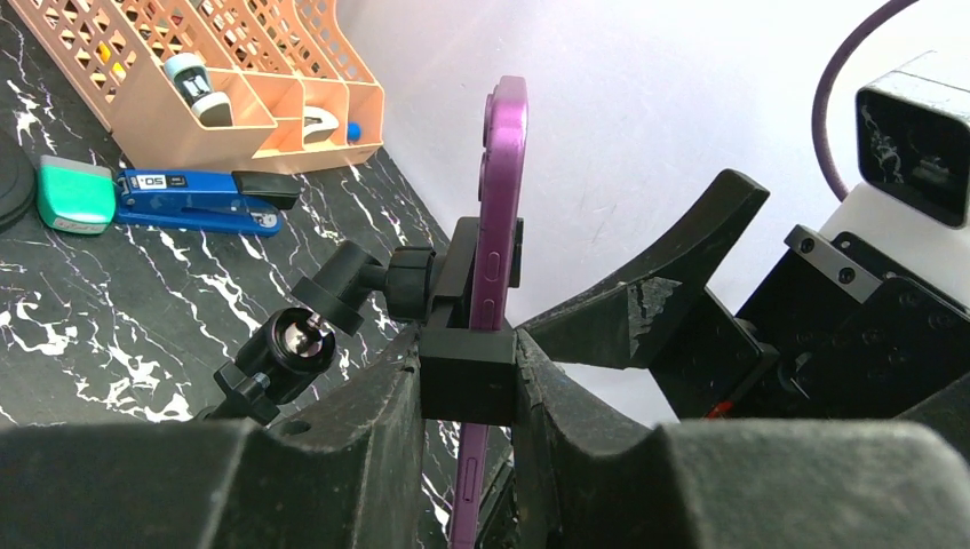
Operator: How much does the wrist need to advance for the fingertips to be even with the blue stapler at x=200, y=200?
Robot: 9.2 in
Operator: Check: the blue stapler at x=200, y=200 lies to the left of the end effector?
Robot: yes
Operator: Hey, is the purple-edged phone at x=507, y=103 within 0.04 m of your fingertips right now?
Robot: no
